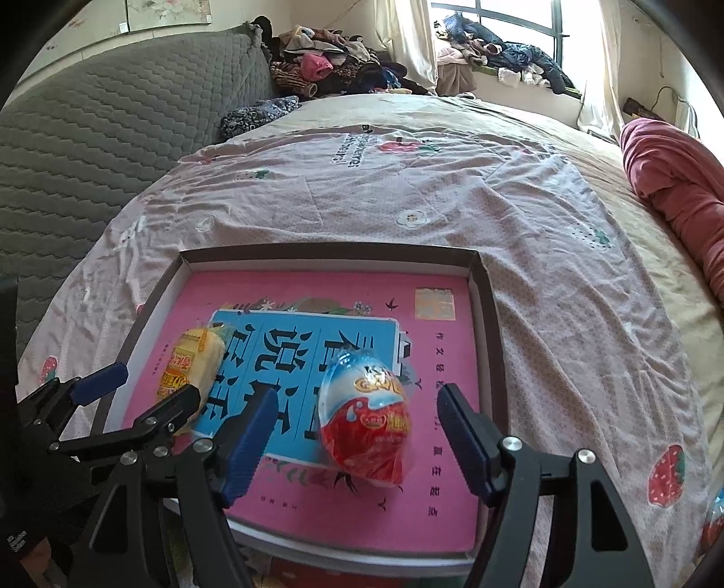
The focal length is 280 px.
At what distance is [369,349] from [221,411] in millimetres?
120

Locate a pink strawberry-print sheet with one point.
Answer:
(407,181)

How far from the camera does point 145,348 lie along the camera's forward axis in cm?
20.9

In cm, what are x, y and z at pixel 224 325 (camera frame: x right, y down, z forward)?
(-11.9, 0.9, 22.6)

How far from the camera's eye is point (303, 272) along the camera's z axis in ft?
0.822

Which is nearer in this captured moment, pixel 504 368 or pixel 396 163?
pixel 504 368

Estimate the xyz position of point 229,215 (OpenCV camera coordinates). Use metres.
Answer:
(-0.176, -0.136, 0.327)

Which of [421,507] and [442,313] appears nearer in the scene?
[421,507]

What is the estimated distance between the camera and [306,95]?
1.084m

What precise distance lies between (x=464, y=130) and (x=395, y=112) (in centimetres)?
31.7

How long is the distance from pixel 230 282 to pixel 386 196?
0.201m

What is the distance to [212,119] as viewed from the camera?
0.729 metres

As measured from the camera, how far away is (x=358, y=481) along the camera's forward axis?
0.475 feet

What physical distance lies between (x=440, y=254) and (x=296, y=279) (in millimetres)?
128

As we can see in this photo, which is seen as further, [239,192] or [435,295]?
[239,192]

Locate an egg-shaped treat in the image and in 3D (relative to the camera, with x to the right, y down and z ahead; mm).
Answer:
(366, 425), at (3, 49, 117)

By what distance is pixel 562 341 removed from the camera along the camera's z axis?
0.183 meters

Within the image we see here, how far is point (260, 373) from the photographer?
0.635 feet

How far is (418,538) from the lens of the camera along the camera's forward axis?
4.65 inches
